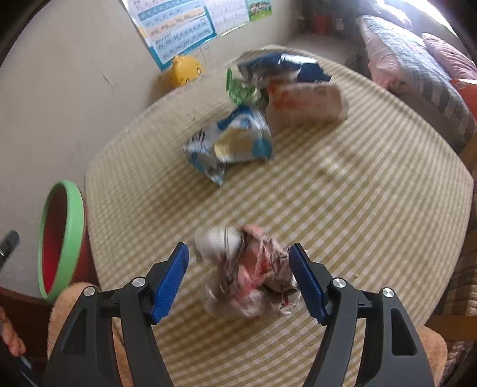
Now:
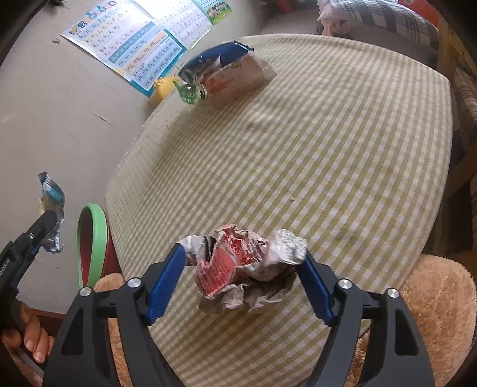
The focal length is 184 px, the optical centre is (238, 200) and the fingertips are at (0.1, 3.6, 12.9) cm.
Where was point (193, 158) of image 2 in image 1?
[239, 182]
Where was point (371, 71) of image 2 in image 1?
[428, 157]
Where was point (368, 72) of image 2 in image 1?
[426, 157]
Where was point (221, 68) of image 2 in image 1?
[297, 83]
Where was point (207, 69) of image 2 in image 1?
[276, 76]
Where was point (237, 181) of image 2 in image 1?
[301, 238]
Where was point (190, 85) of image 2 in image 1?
[246, 84]
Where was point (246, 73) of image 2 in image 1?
[326, 105]
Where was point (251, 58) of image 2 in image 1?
[338, 92]
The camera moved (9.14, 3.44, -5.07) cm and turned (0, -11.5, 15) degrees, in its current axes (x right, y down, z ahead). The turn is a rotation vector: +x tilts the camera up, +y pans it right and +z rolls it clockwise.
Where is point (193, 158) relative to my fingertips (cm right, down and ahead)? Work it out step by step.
Match in image 1: (239, 182)
Lens distortion: small
With the camera's turn undone = (239, 182) rotated by (0, 11.5, -15) degrees = (271, 177)
Disparity in x = 271 - 193 = 78 px
Pixels from centre = 271 - 238 = 33 px
Depth = (focal length * move right - pixels from centre * move ahead) / disparity = (184 * 9.14 - 33 * (-5.07)) / 78 = (1681.76 - (-167.31)) / 78 = 1849.07 / 78 = 23.7 cm
Right of the camera ~ -6.0 cm
Down from the camera ~ -5.7 cm
Offset = (right, down, depth) - fingertips = (-6.0, -5.7, 23.7) - (0.1, 3.6, 12.9) = (-6.1, -9.3, 10.8) cm
Between the fingers? no
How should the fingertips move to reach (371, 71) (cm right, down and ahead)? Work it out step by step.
Match in image 1: (428, 157)
Lens distortion: too large to triangulate
Estimated depth ~ 14.1 cm
Right of the camera ~ 16.7 cm
Down from the camera ~ -16.3 cm
Offset = (right, down, depth) - fingertips = (16.7, -16.3, 14.1) - (0.1, 3.6, 12.9) = (16.6, -19.9, 1.2) cm
Between the fingers? no
